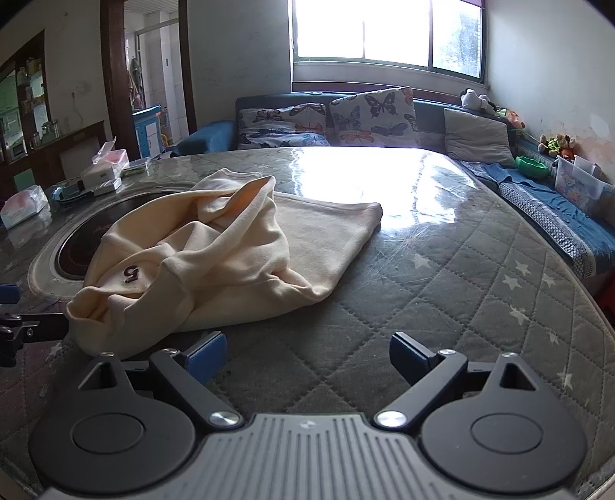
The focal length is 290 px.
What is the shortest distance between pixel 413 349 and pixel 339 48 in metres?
3.007

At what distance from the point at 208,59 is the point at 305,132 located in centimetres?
100.3

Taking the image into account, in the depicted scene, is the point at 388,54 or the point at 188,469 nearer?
the point at 188,469

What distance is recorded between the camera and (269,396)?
0.160 metres

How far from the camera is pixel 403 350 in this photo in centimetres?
11.9

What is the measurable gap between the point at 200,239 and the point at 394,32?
3.053 m

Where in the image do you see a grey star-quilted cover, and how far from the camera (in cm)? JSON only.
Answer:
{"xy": [461, 292], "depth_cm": 22.7}

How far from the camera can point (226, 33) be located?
152.7 cm

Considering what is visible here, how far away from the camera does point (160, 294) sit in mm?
162

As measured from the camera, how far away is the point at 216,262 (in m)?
0.197

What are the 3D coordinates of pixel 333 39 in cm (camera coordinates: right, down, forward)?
(24.6, -221.6, 211.8)

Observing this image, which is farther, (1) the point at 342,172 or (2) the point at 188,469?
(1) the point at 342,172

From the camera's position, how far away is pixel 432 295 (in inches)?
8.88

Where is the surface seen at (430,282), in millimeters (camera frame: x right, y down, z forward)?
(110, 14, 240)

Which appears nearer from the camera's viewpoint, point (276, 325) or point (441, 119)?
point (276, 325)

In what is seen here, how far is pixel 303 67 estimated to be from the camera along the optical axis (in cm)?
220.1

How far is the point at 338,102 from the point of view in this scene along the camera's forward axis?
1737mm

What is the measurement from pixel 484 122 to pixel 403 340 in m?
2.341
